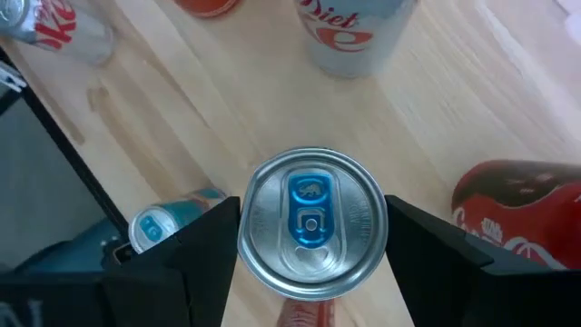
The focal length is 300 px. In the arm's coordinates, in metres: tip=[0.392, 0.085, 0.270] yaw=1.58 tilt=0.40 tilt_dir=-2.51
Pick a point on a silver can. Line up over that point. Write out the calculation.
Silver can: pixel (310, 238)
Going straight down, the gripper lands at: (319, 213)
Error right in the image ~ -0.002 m
Error up in the image ~ -0.007 m
Image right, in the arm's axes = (cos(yaw), sin(yaw)) = (cos(1.58), sin(1.58)) = (-0.009, 1.000)
Image up, in the arm's axes = (-sin(yaw), cos(yaw)) = (-1.000, -0.009)
Move = error right * image right + error up * image up = -0.002 * (-0.009, 1.000) + (-0.007) * (-1.000, -0.009) = (0.007, -0.002) m
Goal = tip + move = (0.392, 0.085) + (0.007, -0.002) = (0.399, 0.083) m
Distance to move = sqrt(0.007**2 + (-0.002)**2) = 0.007 m
Lined up before moving (within 0.02 m)? 0.007 < 0.02, so yes
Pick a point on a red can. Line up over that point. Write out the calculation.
Red can: pixel (517, 213)
Going straight down, the gripper lands at: (319, 213)
Error right in the image ~ 0.086 m
Error up in the image ~ -0.006 m
Image right, in the arm's axes = (cos(yaw), sin(yaw)) = (cos(1.58), sin(1.58)) = (-0.009, 1.000)
Image up, in the arm's axes = (-sin(yaw), cos(yaw)) = (-1.000, -0.009)
Move = error right * image right + error up * image up = 0.086 * (-0.009, 1.000) + (-0.006) * (-1.000, -0.009) = (0.005, 0.086) m
Goal = tip + move = (0.392, 0.085) + (0.005, 0.086) = (0.397, 0.171) m
Distance to move = sqrt(0.005**2 + 0.086**2) = 0.086 m
Lined up before moving (within 0.02 m)? 0.086 >= 0.02, so no
